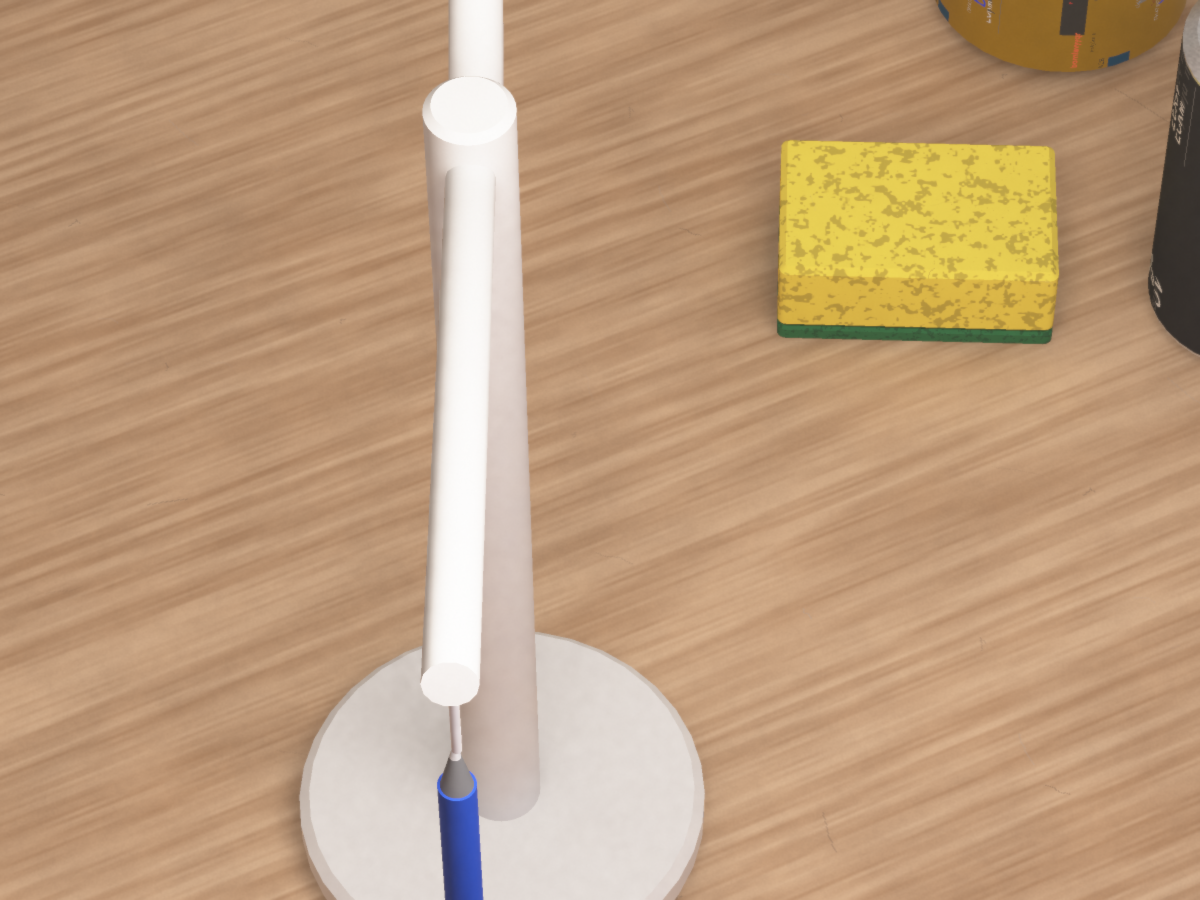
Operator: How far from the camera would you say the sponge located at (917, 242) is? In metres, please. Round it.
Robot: 1.4 m
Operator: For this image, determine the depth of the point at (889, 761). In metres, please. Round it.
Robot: 1.3 m
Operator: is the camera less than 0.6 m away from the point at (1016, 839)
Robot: no
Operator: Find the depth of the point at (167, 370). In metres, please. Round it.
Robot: 1.4 m
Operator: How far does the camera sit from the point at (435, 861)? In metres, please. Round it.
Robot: 1.2 m
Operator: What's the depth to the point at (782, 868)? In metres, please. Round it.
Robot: 1.3 m
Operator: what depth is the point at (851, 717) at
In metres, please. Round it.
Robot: 1.3 m
